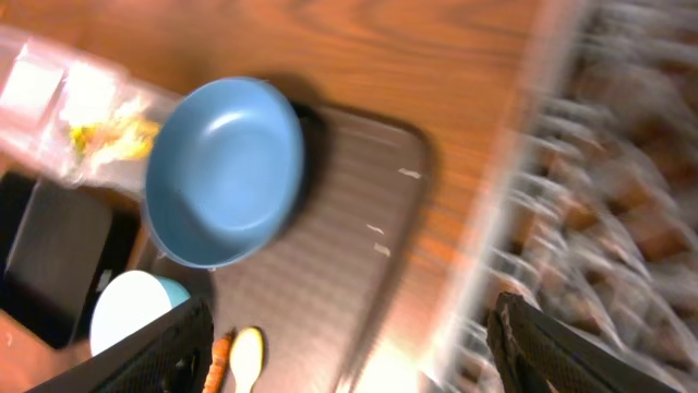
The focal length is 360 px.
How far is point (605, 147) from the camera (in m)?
0.272
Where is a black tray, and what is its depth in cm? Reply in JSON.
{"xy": [67, 238], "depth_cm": 50.3}
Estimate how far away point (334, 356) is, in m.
0.331
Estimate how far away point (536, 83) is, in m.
0.311
